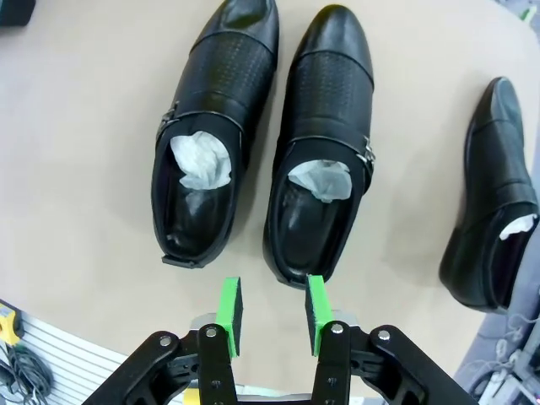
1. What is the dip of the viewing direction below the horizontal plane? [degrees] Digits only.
81
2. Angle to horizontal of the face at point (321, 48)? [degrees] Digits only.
26
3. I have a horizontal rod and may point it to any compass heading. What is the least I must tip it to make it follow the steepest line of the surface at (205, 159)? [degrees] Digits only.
28
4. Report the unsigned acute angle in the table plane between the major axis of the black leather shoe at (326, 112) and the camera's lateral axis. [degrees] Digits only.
79
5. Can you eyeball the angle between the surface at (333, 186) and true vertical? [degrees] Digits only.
41
